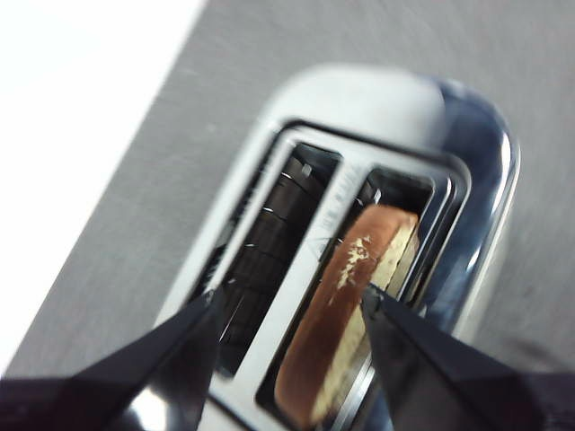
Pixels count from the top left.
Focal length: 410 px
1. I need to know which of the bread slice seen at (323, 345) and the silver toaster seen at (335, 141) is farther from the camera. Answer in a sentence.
The silver toaster, it's more distant.
